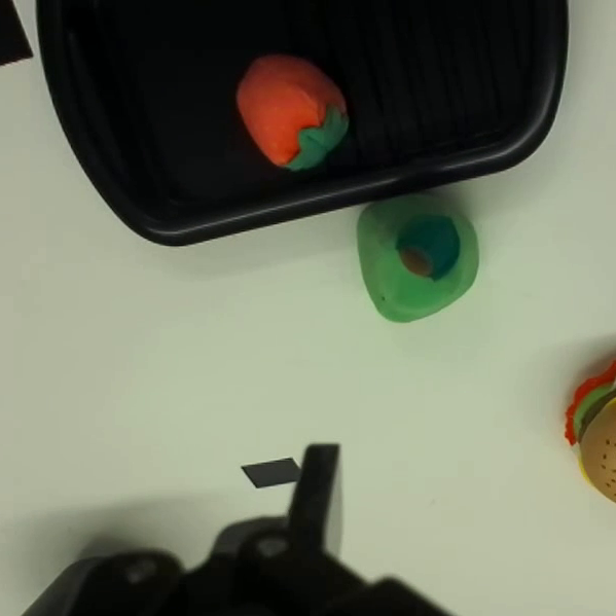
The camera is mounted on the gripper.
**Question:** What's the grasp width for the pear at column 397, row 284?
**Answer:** about 58 mm

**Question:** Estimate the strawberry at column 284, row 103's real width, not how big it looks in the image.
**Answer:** about 53 mm

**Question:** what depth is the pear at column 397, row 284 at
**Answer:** about 351 mm

